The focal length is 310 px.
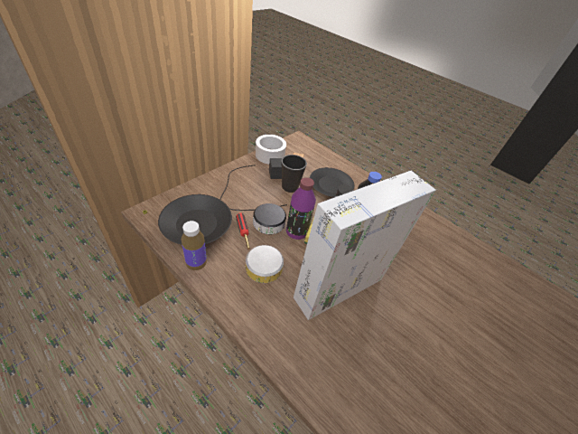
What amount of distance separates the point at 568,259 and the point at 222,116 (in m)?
2.485

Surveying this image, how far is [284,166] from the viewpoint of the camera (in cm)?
84.4

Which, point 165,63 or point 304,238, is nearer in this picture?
point 304,238

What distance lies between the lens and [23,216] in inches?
72.11

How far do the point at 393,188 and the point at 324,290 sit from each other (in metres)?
0.219

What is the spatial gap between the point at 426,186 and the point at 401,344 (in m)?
0.324

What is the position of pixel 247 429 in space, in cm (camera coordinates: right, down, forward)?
(-16.5, 85.1, 124.3)

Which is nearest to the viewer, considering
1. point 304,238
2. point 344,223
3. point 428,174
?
point 344,223

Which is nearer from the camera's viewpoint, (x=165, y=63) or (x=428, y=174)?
(x=165, y=63)

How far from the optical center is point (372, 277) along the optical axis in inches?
26.57

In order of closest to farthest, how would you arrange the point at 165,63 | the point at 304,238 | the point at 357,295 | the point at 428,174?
the point at 357,295
the point at 304,238
the point at 165,63
the point at 428,174

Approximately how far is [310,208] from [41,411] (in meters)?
1.362

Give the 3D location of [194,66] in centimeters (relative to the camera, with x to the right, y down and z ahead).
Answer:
(-31.1, -49.6, 102.0)

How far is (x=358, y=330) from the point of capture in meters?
0.635

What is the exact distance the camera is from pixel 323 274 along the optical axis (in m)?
0.520

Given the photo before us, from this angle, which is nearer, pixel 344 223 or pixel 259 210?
pixel 344 223

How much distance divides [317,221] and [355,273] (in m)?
0.173

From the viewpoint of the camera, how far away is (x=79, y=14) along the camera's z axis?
73.0 centimetres

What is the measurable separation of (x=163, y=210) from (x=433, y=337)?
678 millimetres

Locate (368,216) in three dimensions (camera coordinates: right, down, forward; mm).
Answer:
(118, -1, 461)

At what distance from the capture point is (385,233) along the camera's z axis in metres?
0.539

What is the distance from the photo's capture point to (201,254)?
25.96 inches

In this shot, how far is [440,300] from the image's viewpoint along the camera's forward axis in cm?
71.0
